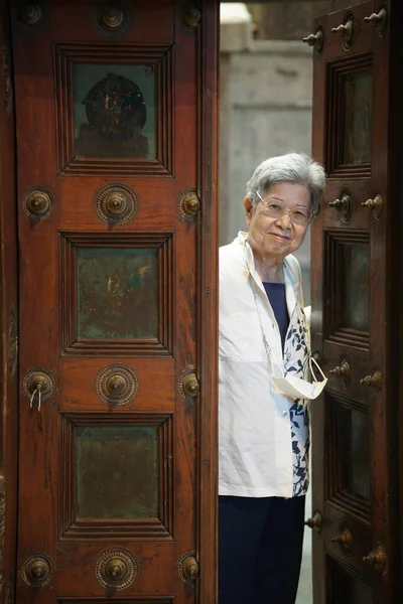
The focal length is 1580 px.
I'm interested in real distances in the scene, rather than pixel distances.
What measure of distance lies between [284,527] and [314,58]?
1.66 m

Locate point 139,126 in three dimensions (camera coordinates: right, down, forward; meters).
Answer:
(-0.17, -0.49, 4.45)

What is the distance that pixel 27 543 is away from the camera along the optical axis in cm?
458

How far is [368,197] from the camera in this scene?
5.04 meters

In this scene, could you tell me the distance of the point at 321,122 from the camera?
5.51 meters

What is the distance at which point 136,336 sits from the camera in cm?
457

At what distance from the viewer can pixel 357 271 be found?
5.33 meters

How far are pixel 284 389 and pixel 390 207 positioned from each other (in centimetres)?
67

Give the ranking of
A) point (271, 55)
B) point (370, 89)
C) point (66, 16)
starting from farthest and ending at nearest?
point (271, 55), point (370, 89), point (66, 16)

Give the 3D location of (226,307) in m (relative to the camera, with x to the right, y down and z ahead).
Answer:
(0.08, 0.02, 5.04)

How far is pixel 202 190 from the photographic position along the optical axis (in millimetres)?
4452

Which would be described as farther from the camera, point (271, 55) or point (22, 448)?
point (271, 55)

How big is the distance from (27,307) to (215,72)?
0.85 m

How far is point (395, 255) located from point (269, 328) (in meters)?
0.50

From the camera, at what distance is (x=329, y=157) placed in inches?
216

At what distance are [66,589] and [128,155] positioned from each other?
4.20 feet

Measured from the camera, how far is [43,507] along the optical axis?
458 centimetres

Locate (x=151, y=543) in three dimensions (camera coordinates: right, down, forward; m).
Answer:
(-0.15, 0.71, 4.64)

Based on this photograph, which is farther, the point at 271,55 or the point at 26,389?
the point at 271,55

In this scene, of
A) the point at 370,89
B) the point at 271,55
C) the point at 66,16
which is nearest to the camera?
the point at 66,16

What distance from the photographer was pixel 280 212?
5.08 metres

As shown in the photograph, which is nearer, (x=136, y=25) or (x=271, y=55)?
(x=136, y=25)

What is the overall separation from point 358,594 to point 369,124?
5.32 ft
